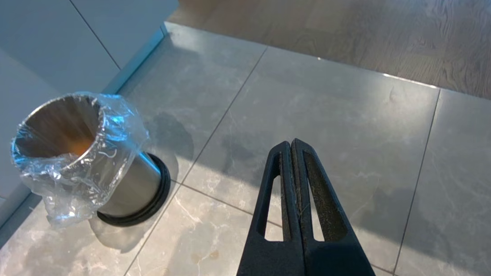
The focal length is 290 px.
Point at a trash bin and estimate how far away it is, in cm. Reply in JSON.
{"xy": [85, 165], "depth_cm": 51.8}
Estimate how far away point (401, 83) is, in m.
0.864
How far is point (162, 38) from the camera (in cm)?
105.4
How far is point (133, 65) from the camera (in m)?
0.949
